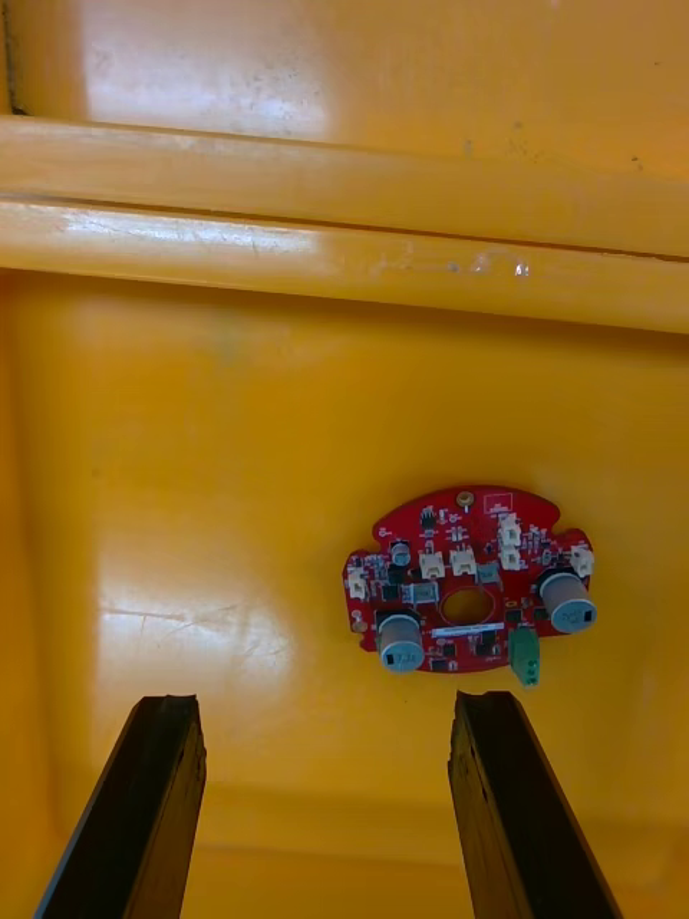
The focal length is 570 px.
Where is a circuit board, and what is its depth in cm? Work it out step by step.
Pixel: (505, 550)
Edges: (343, 579), (589, 579)
Size in pixels = 589 - 343 = 246 px
True size ≈ 9.1 cm
Depth = focal length * true size / size in pixels = 570 * 9.1 / 246 = 21.1 cm
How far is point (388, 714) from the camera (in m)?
0.25
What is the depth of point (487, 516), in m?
0.20
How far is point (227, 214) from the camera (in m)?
0.12
